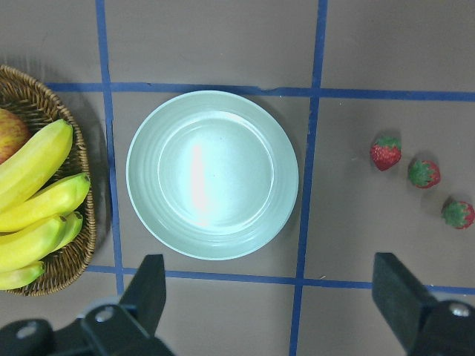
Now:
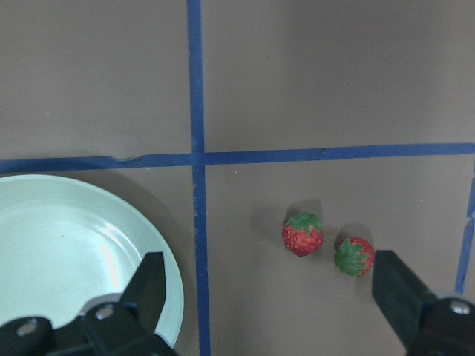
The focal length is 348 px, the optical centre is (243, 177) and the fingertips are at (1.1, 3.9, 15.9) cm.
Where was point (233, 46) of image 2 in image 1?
[349, 12]
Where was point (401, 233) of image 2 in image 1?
[462, 162]
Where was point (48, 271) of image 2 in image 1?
[210, 164]
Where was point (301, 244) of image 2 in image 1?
[384, 156]
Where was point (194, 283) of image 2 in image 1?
[301, 184]
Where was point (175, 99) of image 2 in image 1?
[304, 49]
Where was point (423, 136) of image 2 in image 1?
out of view
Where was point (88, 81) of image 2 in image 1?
[249, 33]
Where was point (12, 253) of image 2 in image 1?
[190, 149]
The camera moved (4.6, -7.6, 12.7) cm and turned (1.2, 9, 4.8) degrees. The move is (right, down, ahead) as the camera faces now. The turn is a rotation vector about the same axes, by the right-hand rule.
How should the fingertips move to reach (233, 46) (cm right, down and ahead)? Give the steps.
Match in image 1: (349, 12)
Lens distortion: small
With the camera's turn undone = (349, 12) rotated by (-1.2, -9, -4.8) degrees = (278, 20)
Shift in x = 278 - 233 = 45 px
Pixels from centre = 278 - 243 = 35 px
Depth = (focal length · move right - pixels from centre · move ahead) / shift = (348 · 4.6 - 35 · 12.7) / 45 = (1600.8 - 444.5) / 45 = 1156.3 / 45 = 25.7 cm
Right of the camera = (x - centre x) · depth / focal length = (233 - 243) · 25.7 / 348 = -0.7 cm
Down from the camera = (y - centre y) · depth / focal length = (46 - 177) · 25.7 / 348 = -9.7 cm
Offset = (right, down, depth) - fingertips = (-0.7, -9.7, 25.7) - (1.1, 3.9, 15.9) = (-1.8, -13.6, 9.8) cm
If I closed now, would that point be between the fingertips? no
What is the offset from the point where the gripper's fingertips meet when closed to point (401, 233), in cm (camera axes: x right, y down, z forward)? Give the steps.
Match in image 1: (462, 162)
Lens distortion: small
With the camera's turn undone = (462, 162) rotated by (-1.2, -9, -4.8) degrees = (390, 156)
Shift in y = 156 - 233 = -77 px
Pixels from centre = 156 - 177 = -21 px
Depth = (focal length · move down - pixels from centre · move ahead) / shift = (348 · (-7.6) - (-21) · 12.7) / (-77) = (-2644.8 - (-266.7)) / (-77) = -2378.1 / (-77) = 30.9 cm
Right of the camera = (x - centre x) · depth / focal length = (401 - 243) · 30.9 / 348 = 14.0 cm
Down from the camera = (y - centre y) · depth / focal length = (233 - 177) · 30.9 / 348 = 5.0 cm
Offset = (right, down, depth) - fingertips = (14.0, 5.0, 30.9) - (1.1, 3.9, 15.9) = (12.9, 1.1, 15.0) cm
If I closed now, would that point be between the fingertips? no
